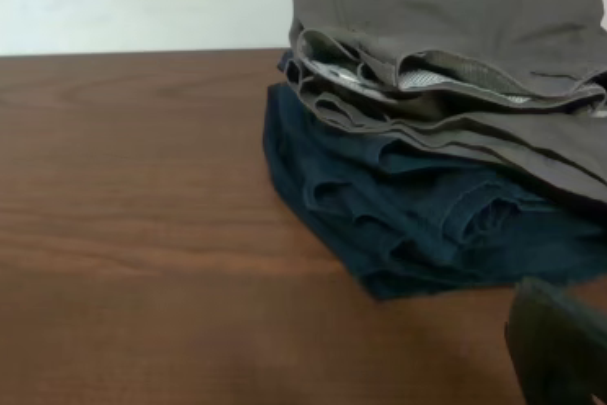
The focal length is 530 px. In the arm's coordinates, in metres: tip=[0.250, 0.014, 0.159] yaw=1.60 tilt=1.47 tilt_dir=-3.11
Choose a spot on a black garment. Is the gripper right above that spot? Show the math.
Black garment: pixel (434, 224)
Where the gripper would land: below the picture
Error right in the picture ≈ 0.103 m
Error up in the picture ≈ 0.186 m
Picture right, in the arm's axes = (cos(yaw), sin(yaw)) = (cos(1.60), sin(1.60)) = (-0.029, 1.000)
Picture up, in the arm's axes = (-sin(yaw), cos(yaw)) = (-1.000, -0.029)
Move = error right × picture right + error up × picture up = 0.103 × (-0.029, 1.000) + 0.186 × (-1.000, -0.029) = (-0.189, 0.098) m
Goal = tip + move = (0.250, 0.014) + (-0.189, 0.098) = (0.061, 0.112) m
Length of the move = √((-0.189)² + 0.098²) = 0.213 m
Lined up (within 0.02 m)? 0.213 ≥ 0.02, so no
